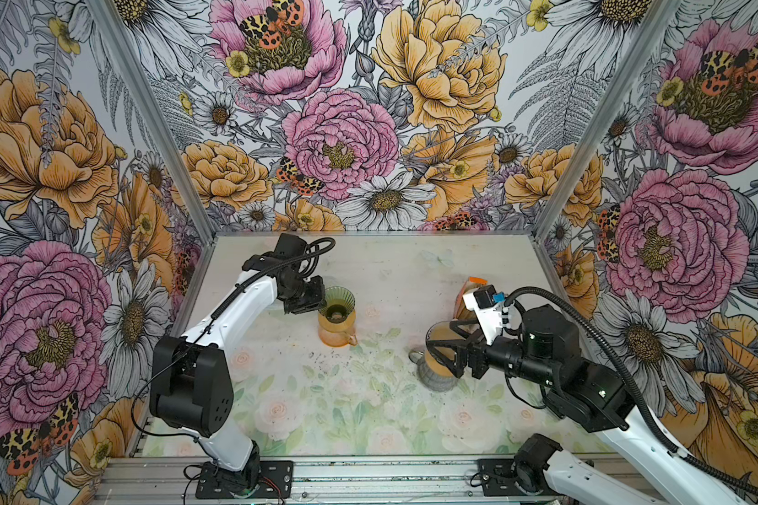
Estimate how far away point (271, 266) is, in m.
0.60
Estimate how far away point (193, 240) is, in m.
1.19
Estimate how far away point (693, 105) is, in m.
0.71
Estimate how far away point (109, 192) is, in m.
0.79
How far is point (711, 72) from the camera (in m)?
0.67
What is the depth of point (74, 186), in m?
0.69
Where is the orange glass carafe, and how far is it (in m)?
(335, 339), 0.960 m
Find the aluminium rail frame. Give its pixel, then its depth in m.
(437, 492), 0.741 m
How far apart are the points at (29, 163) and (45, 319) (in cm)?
27.3
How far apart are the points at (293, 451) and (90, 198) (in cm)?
70.5
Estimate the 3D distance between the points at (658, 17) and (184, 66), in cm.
109.9
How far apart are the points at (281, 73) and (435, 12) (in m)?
0.39
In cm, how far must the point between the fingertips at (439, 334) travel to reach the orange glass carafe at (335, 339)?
37.5
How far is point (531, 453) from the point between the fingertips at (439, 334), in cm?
28.9
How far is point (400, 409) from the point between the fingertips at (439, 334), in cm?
29.5
